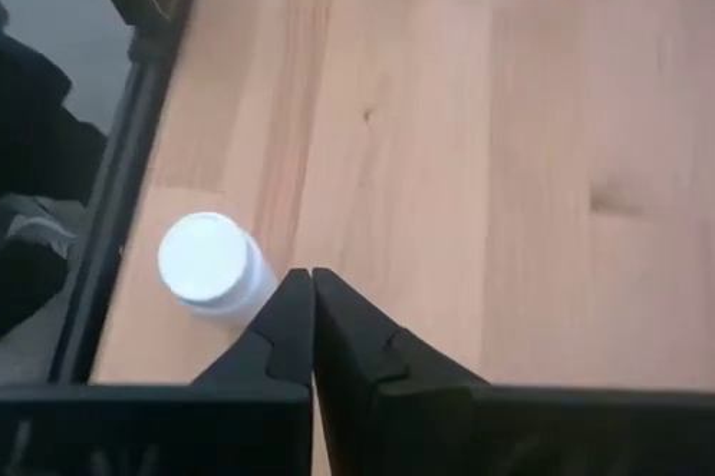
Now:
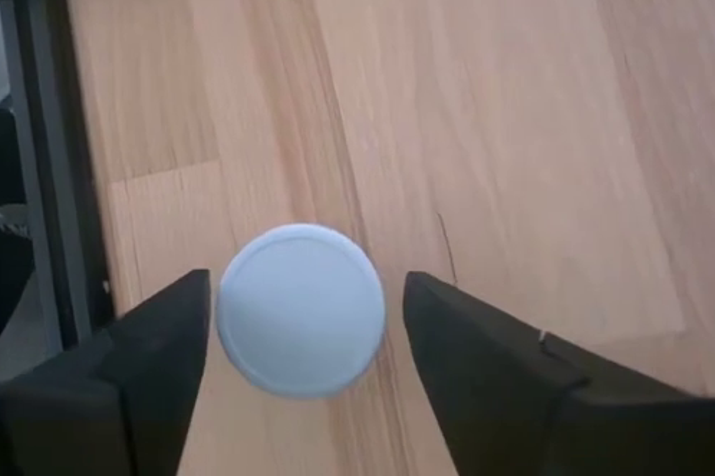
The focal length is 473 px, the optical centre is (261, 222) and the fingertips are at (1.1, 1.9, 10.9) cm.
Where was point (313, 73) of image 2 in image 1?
[297, 158]
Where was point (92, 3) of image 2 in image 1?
[185, 77]
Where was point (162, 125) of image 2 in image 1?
[194, 161]
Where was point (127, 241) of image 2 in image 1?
[144, 224]
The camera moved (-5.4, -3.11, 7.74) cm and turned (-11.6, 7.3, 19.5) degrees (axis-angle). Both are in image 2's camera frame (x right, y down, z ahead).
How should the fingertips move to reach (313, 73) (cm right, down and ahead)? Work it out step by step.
Same point in image 1: (297, 158)
Lens distortion: small
Corrected for the turn = (297, 158) rotated by (11.6, -7.3, -19.5) degrees = (196, 59)
Shift in x = 196 − 313 = -117 px
Pixels from centre = 196 − 261 = -65 px
Depth = (focal length × move right − pixels from centre × move ahead) / shift = (473 × (-5.4) − (-65) × 7.74) / (-117) = (-2554.2 − (-503.1)) / (-117) = -2051.1 / (-117) = 17.5 cm
Right of the camera = (x − centre x) × depth / focal length = (313 − 261) × 17.5 / 473 = 1.9 cm
Down from the camera = (y − centre y) × depth / focal length = (73 − 222) × 17.5 / 473 = -5.5 cm
Offset = (right, down, depth) − fingertips = (1.9, -5.5, 17.5) − (1.1, 1.9, 10.9) = (0.8, -7.4, 6.6) cm
Is that point where the fingertips would close? no
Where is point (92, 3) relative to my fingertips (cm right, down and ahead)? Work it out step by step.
Same point in image 1: (185, 77)
Lens distortion: small
Corrected for the turn = (185, 77) rotated by (11.6, -7.3, -19.5) degrees = (46, 8)
Shift in x = 46 − 92 = -46 px
Pixels from centre = 46 − 261 = -215 px
Depth = (focal length × move right − pixels from centre × move ahead) / shift = (473 × (-5.4) − (-215) × 7.74) / (-46) = (-2554.2 − (-1664.1)) / (-46) = -890.1 / (-46) = 19.4 cm
Right of the camera = (x − centre x) × depth / focal length = (92 − 261) × 19.4 / 473 = -6.9 cm
Down from the camera = (y − centre y) × depth / focal length = (3 − 222) × 19.4 / 473 = -9.0 cm
Offset = (right, down, depth) − fingertips = (-6.9, -9.0, 19.4) − (1.1, 1.9, 10.9) = (-8.0, -10.9, 8.5) cm
Is that point where the fingertips would close? no
